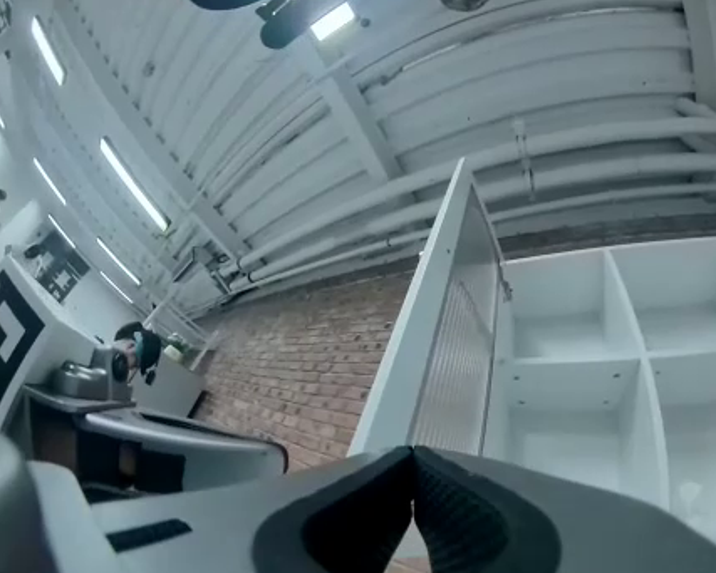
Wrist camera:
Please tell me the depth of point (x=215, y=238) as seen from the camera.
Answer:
Approximately 8.4 feet.
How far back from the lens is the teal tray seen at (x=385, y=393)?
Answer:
The camera can't see the teal tray from here.
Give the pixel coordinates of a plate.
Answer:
I don't see any plate in this image.
